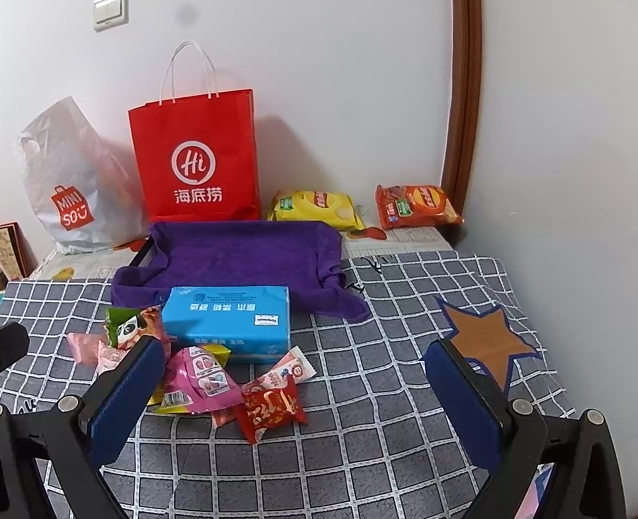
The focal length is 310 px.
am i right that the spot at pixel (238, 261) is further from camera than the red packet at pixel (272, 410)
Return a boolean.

True

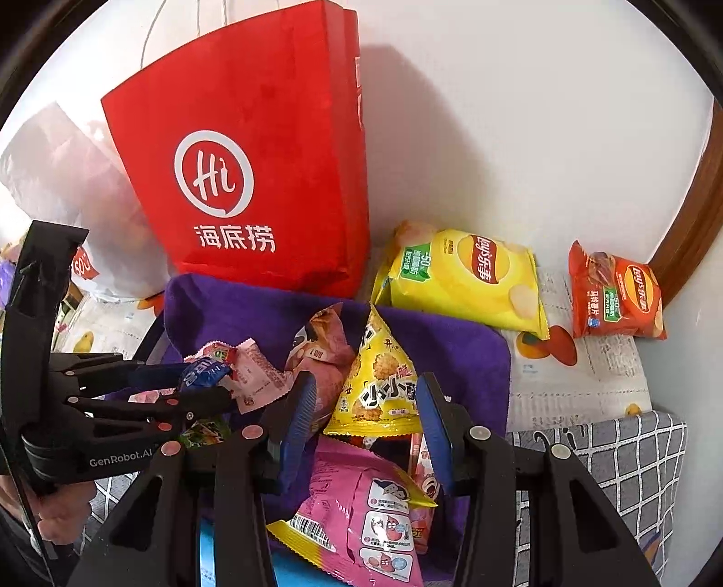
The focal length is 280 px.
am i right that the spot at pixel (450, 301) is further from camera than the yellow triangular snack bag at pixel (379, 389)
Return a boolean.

True

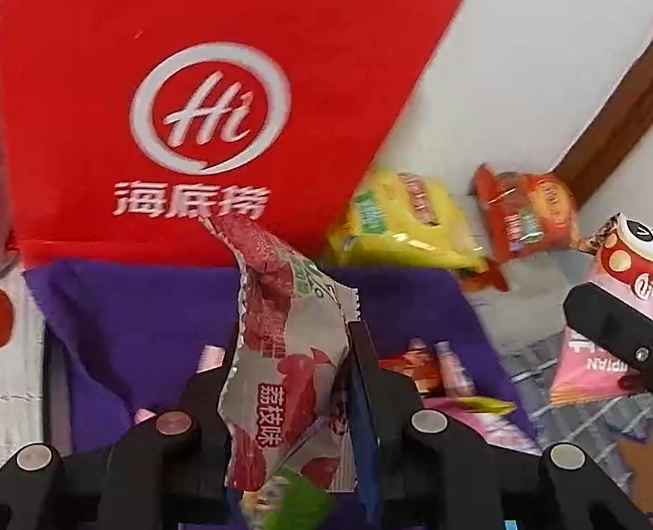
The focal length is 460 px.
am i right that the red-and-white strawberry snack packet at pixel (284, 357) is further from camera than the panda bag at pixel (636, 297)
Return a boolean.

False

